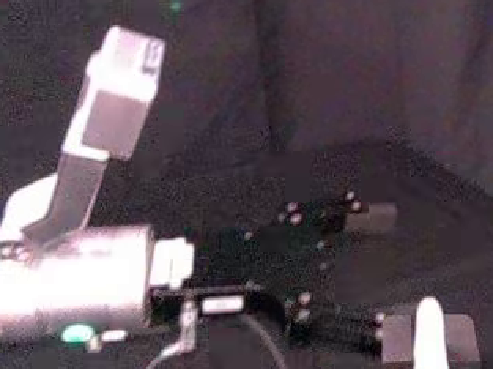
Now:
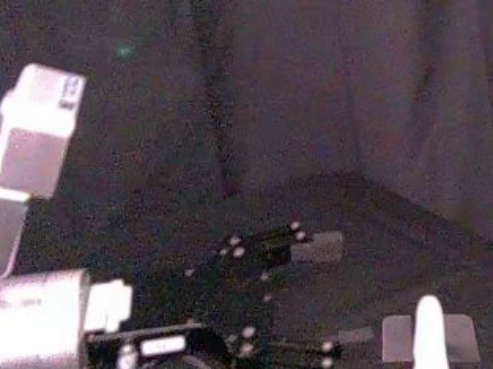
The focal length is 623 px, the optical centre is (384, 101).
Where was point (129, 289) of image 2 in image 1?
[192, 247]
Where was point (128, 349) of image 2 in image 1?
[190, 305]
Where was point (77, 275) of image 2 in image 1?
[144, 231]
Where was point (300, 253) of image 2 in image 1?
[354, 223]
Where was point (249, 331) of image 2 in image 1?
[306, 297]
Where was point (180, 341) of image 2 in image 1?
[238, 301]
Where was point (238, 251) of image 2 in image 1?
[296, 217]
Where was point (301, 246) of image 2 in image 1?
[356, 216]
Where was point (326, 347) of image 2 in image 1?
[379, 318]
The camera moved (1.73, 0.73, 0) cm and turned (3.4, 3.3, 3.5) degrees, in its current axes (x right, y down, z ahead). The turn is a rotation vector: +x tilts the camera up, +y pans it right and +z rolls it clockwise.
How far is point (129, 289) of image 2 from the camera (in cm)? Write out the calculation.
Same point in image 1: (192, 247)
Lens distortion: small
Corrected for the turn = (192, 247) rotated by (-3.4, -3.3, -3.5) degrees = (159, 303)
Shift in x = 159 - 129 = 30 px
Pixels from centre = 159 - 384 = -225 px
Depth = (focal length * move right - pixels from centre * move ahead) / shift = (623 * 1.73 - (-225) * 0) / 30 = (1077.79 - 0) / 30 = 1077.79 / 30 = 35.9 cm
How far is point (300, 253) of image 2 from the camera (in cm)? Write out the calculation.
Same point in image 1: (354, 223)
Lens distortion: small
Corrected for the turn = (354, 223) rotated by (-3.4, -3.3, -3.5) degrees = (326, 265)
Shift in x = 326 - 300 = 26 px
Pixels from centre = 326 - 384 = -58 px
Depth = (focal length * move right - pixels from centre * move ahead) / shift = (623 * 1.73 - (-58) * 0) / 26 = (1077.79 - 0) / 26 = 1077.79 / 26 = 41.5 cm
